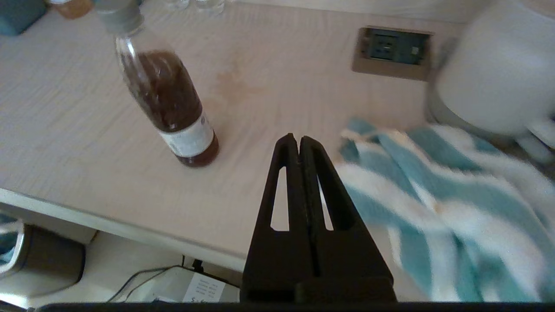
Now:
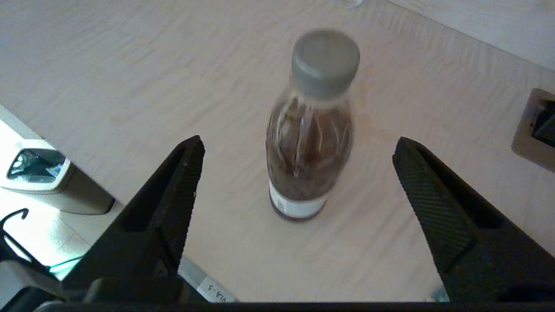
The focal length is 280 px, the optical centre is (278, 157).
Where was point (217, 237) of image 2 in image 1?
[142, 198]
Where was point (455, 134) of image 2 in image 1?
[310, 73]
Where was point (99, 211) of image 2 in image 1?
[71, 281]
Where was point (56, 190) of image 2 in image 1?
[15, 268]
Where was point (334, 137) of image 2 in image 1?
[160, 62]
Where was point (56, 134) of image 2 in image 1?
out of view
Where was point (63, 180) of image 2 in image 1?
[20, 257]
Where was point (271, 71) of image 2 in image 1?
hidden
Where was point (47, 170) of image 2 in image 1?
[1, 255]
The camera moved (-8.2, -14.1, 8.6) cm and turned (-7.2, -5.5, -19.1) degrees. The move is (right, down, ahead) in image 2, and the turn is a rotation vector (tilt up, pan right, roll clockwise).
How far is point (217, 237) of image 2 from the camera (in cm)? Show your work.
Match in image 1: (142, 198)
Lens distortion: small
Without the rotation = (142, 198) rotated by (7.2, 5.5, 19.1) degrees = (174, 122)
Disparity in y = 122 − 237 = -115 px
Pixels from centre = 122 − 157 = -35 px
Depth = (focal length × move down − pixels from centre × move ahead) / disparity = (280 × (-14.1) − (-35) × 8.6) / (-115) = (-3948 − (-301)) / (-115) = -3647 / (-115) = 31.7 cm
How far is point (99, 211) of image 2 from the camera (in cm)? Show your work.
Match in image 1: (71, 281)
Lens distortion: small
Without the rotation = (71, 281) rotated by (7.2, 5.5, 19.1) degrees = (95, 173)
Disparity in y = 173 − 211 = -38 px
Pixels from centre = 173 − 157 = 16 px
Depth = (focal length × move down − pixels from centre × move ahead) / disparity = (280 × (-14.1) − 16 × 8.6) / (-38) = (-3948 − 137.6) / (-38) = -4085.6 / (-38) = 107.5 cm
